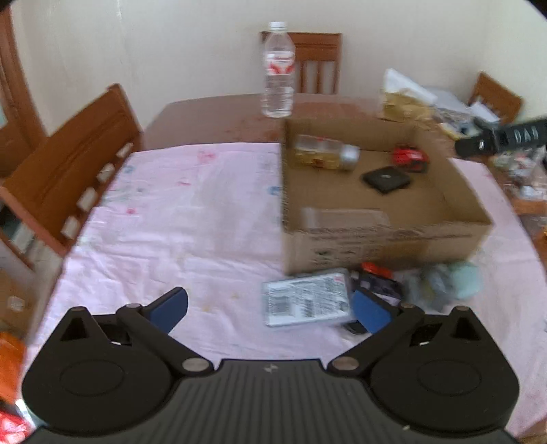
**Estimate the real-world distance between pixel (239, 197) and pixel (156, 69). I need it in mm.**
1225 mm

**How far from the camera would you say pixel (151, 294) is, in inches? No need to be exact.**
10 in

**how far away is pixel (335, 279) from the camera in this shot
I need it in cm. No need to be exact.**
24 cm

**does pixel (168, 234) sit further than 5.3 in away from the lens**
Yes

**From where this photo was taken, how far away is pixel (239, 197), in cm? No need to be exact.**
36 cm

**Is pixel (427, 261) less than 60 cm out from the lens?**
Yes

